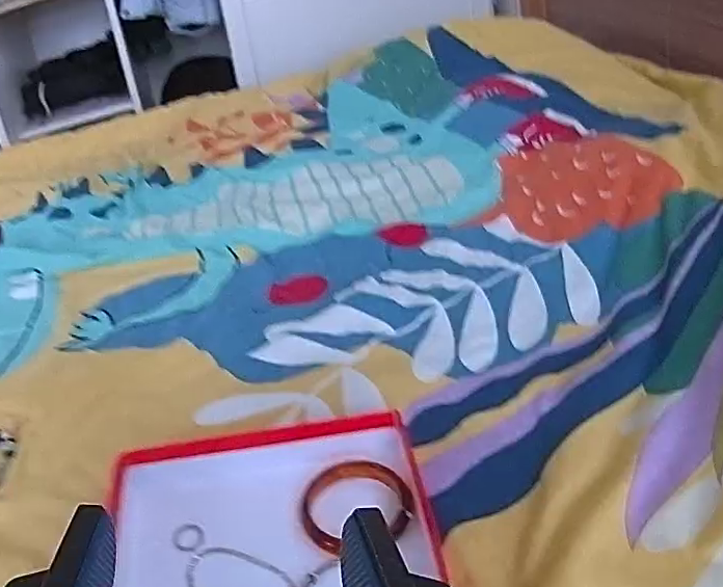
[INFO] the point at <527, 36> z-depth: 1.012 metres
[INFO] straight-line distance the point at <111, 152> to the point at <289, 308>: 0.688 metres
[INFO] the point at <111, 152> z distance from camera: 1.112 metres
